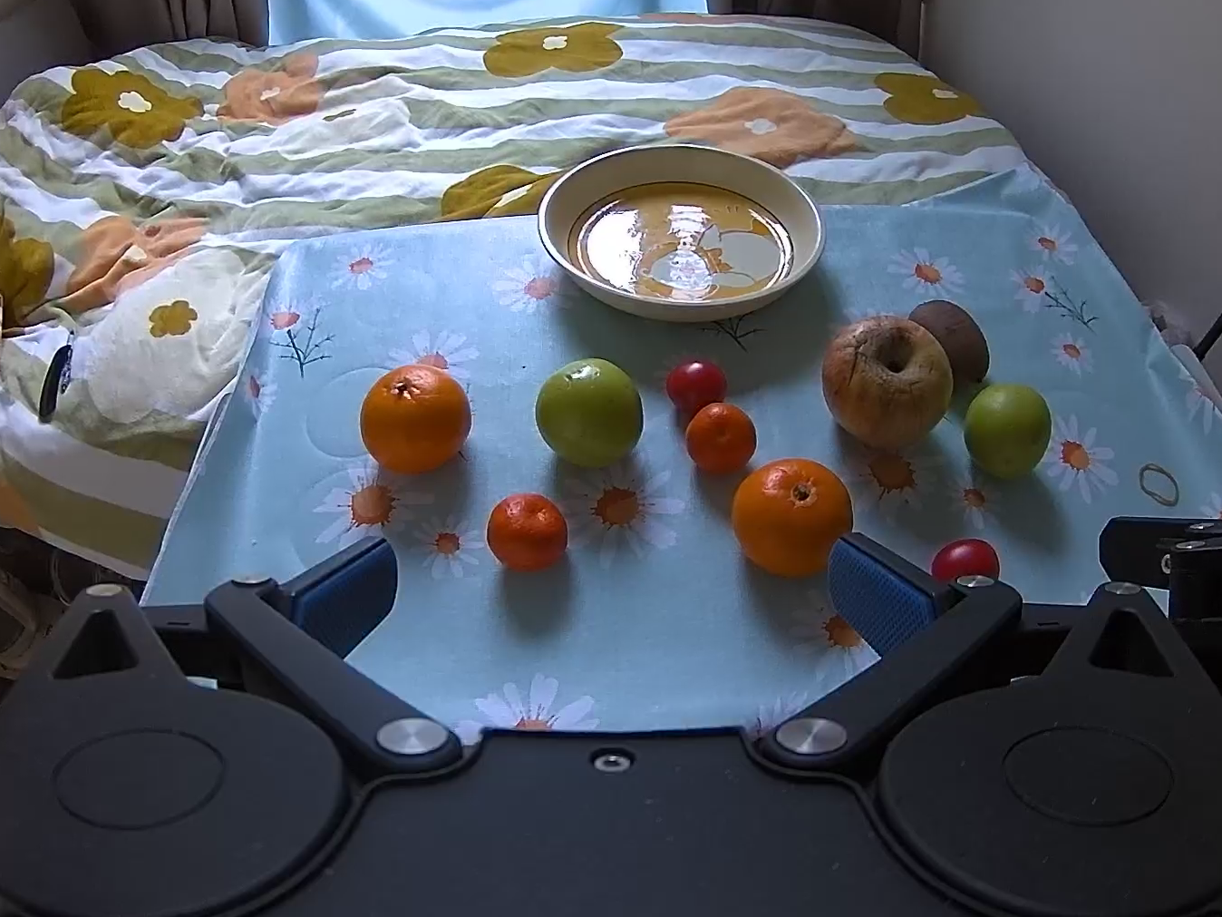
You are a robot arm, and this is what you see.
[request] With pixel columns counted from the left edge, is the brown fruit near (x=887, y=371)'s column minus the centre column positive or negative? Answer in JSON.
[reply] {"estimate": "positive"}
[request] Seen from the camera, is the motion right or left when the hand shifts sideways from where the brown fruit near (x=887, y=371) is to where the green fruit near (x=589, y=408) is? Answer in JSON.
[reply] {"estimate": "left"}
